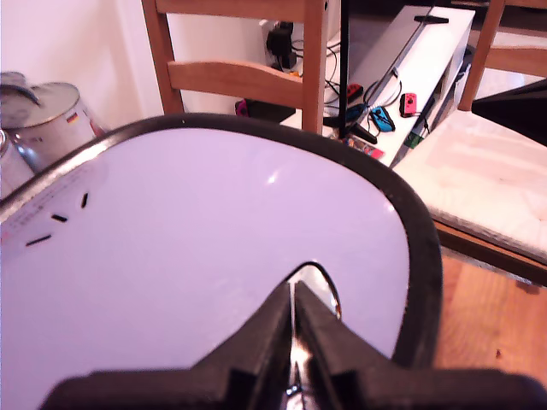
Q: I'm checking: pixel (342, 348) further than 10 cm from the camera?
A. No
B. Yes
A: A
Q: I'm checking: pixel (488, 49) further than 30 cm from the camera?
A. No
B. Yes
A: B
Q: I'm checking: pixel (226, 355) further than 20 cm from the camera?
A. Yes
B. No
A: B
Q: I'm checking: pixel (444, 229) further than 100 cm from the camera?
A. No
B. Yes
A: A
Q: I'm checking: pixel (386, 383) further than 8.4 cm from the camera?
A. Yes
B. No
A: B
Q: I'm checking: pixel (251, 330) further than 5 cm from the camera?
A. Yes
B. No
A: A
